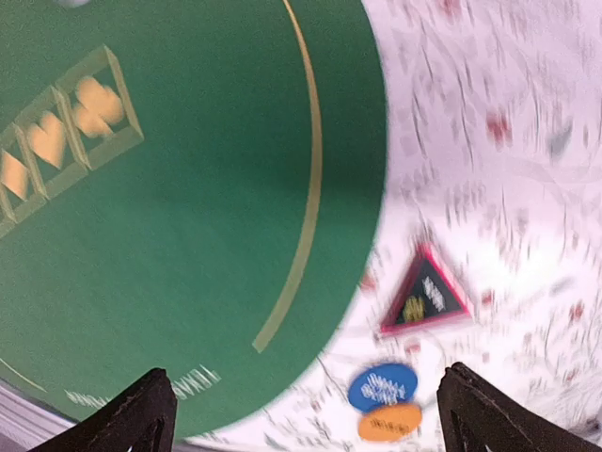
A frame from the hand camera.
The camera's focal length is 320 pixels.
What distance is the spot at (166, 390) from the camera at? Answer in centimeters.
9 centimeters
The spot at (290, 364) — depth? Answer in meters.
0.19 meters
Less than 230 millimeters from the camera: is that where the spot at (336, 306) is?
yes
